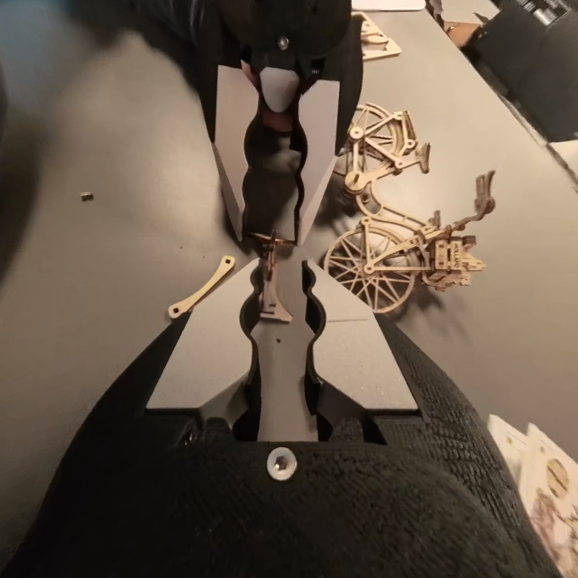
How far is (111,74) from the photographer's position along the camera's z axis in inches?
8.77

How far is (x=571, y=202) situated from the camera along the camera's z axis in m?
0.291

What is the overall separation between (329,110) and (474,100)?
0.995 feet

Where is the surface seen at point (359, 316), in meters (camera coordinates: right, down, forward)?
(0.025, 0.010, 0.094)

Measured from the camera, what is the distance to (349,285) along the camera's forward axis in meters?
0.194

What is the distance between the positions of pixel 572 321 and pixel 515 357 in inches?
3.07

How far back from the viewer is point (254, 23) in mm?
138

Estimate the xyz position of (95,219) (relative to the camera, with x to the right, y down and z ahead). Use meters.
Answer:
(-0.134, -0.048, 0.174)

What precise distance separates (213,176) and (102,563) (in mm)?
217

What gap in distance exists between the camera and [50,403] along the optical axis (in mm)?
134

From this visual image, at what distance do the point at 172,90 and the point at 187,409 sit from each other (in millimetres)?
283

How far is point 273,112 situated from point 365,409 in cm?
22.0

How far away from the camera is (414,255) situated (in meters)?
0.194

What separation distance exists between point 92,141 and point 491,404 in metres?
0.354

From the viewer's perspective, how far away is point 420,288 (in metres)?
0.209

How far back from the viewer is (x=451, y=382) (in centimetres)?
7.2

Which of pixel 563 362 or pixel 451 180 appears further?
pixel 451 180

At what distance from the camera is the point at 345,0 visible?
5.42 inches

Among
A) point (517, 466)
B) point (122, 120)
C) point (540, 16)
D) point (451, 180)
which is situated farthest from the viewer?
point (540, 16)

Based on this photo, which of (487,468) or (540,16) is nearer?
(487,468)

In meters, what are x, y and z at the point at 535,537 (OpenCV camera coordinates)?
(0.042, 0.042, 0.045)

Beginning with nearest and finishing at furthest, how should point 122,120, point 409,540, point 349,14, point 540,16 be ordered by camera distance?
point 409,540
point 349,14
point 122,120
point 540,16

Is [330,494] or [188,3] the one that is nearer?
[330,494]
